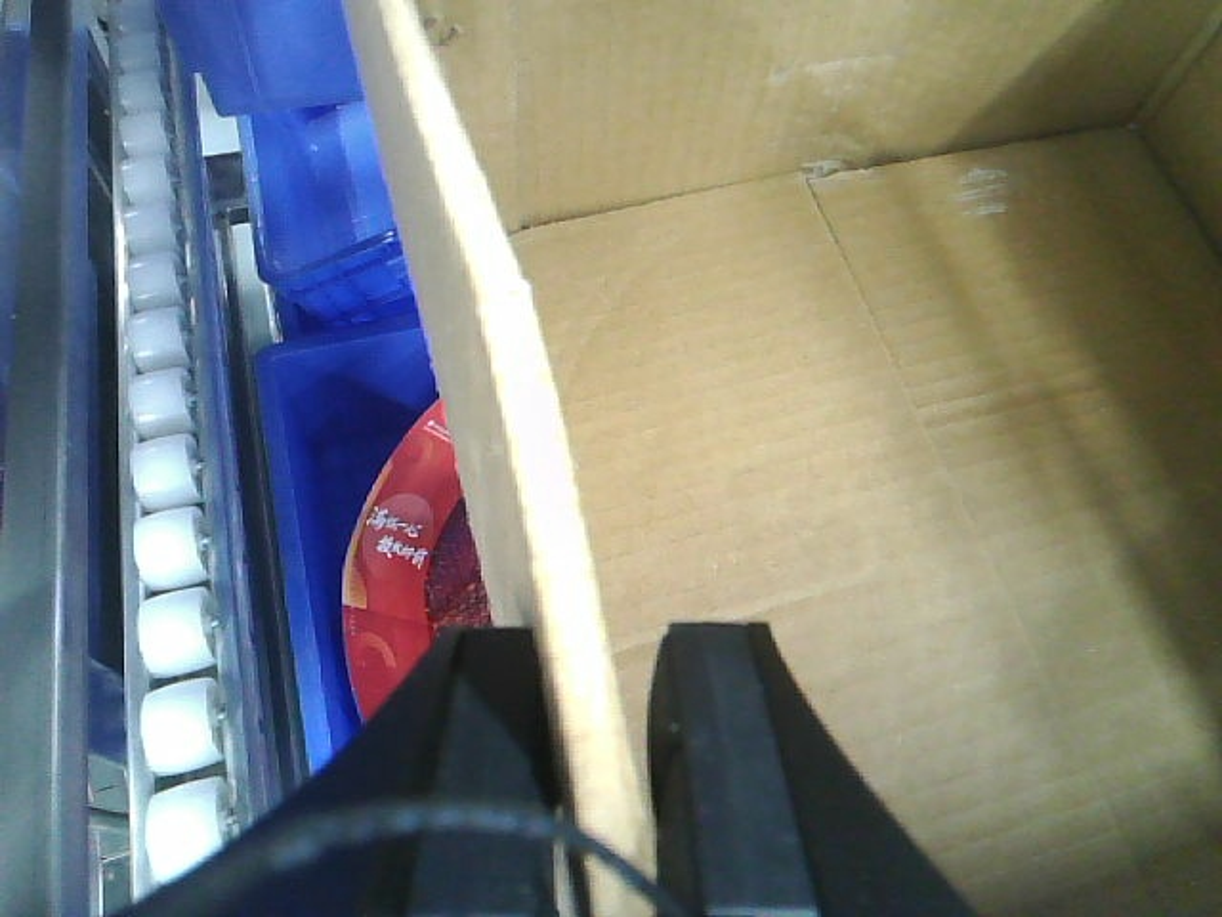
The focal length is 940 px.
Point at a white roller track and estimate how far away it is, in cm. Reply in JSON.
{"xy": [165, 556], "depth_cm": 40.1}
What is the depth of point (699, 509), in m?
0.300
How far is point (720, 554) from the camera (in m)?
0.294
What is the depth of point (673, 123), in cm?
32.5
